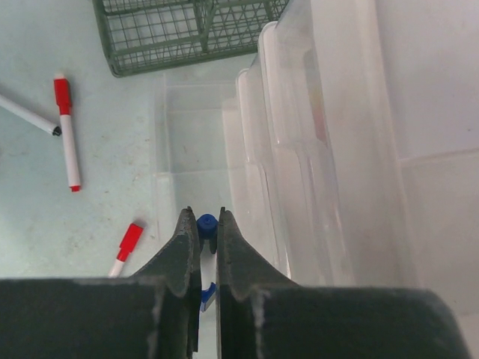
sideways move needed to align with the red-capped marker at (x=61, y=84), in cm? 14 centimetres to the left
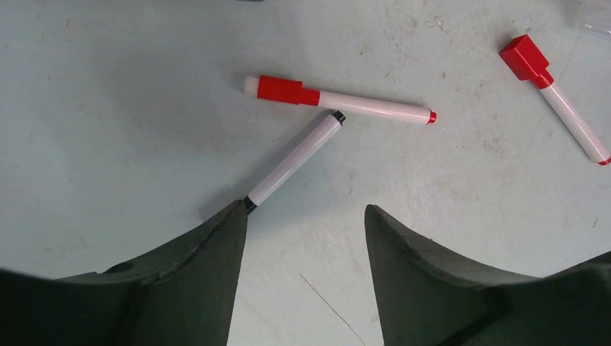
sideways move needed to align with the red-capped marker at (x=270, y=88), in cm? 2 centimetres to the left
